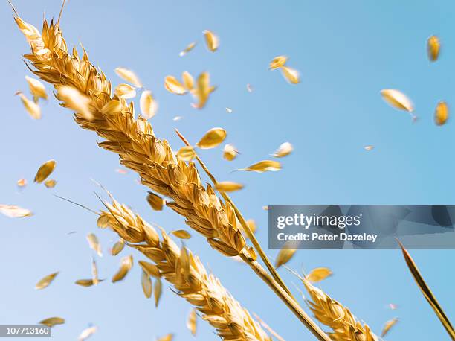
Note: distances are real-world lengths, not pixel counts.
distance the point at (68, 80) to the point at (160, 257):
53 mm
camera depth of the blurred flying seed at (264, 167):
206 mm
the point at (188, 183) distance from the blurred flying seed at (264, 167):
29 mm
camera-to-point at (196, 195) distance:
186 mm
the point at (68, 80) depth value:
188 mm
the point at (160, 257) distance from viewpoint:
192 mm
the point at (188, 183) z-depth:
187 mm
